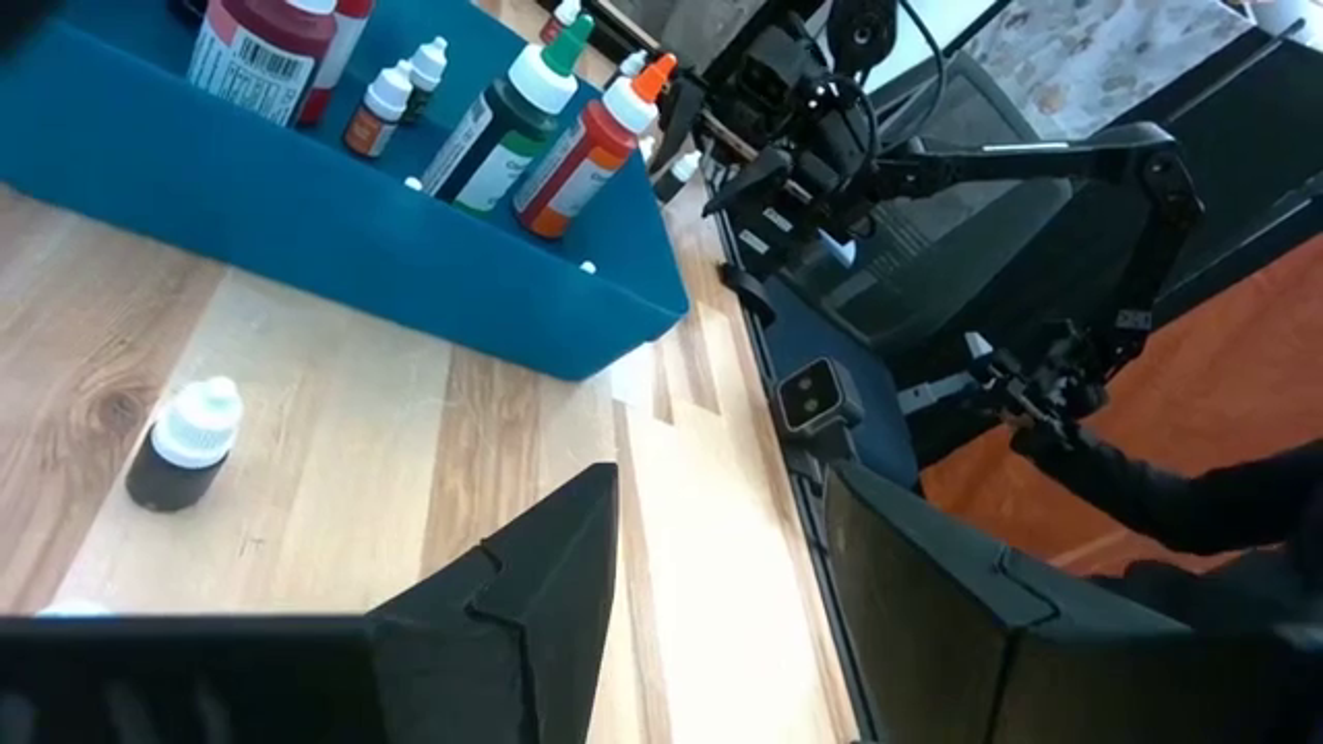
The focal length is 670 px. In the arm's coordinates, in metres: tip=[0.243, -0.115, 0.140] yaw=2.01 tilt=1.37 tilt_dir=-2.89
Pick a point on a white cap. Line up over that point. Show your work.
White cap: at (191, 439)
Spot straight below the gripper: below the image
Offset right in the image ≈ -0.076 m
Offset up in the image ≈ 0.049 m
Image right, in the arm's axes = (cos(yaw), sin(yaw)) = (cos(2.01), sin(2.01)) = (-0.425, 0.905)
Image up, in the arm's axes = (-sin(yaw), cos(yaw)) = (-0.905, -0.425)
Move = offset right * image right + offset up * image up = -0.076 * (-0.425, 0.905) + 0.049 * (-0.905, -0.425) = (-0.012, -0.090) m
Goal = tip + move = (0.243, -0.115) + (-0.012, -0.090) = (0.231, -0.205) m
Distance to move = sqrt((-0.012)^2 + (-0.090)^2) = 0.091 m
Lined up to begin with (within 0.02 m)? 0.091 >= 0.02, so no
